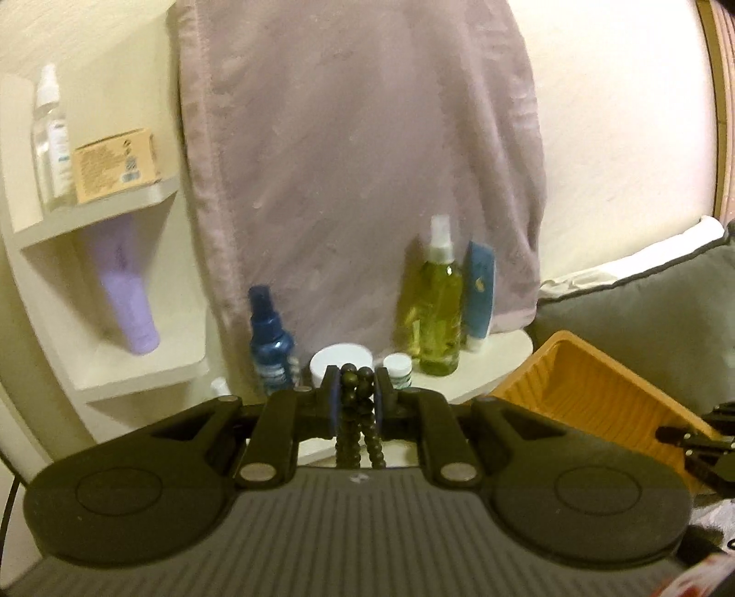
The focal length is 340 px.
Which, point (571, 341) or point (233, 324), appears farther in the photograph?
point (571, 341)

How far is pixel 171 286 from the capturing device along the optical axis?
0.928 ft

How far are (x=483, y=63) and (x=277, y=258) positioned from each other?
316 millimetres

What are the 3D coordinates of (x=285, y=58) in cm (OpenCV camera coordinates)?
(-6.3, -19.8, 23.5)

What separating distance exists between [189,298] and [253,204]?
0.108 metres

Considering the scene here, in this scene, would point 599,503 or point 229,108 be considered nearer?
point 599,503

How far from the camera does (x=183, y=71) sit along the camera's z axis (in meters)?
0.207

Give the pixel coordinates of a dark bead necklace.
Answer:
(359, 413)

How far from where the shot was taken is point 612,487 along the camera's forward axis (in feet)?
0.146

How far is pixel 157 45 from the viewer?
0.637 feet

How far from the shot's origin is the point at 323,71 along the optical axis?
0.252m

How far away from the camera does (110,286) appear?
0.205 m

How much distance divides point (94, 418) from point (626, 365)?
57.6 centimetres

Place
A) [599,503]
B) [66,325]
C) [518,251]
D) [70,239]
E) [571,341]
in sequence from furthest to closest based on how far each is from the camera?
[518,251], [571,341], [70,239], [66,325], [599,503]

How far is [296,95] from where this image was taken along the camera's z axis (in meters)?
0.253

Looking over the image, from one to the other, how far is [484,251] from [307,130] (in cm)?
23.1

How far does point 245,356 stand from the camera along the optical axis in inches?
12.53

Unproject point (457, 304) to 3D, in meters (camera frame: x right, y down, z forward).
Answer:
(0.103, 0.013, 0.350)
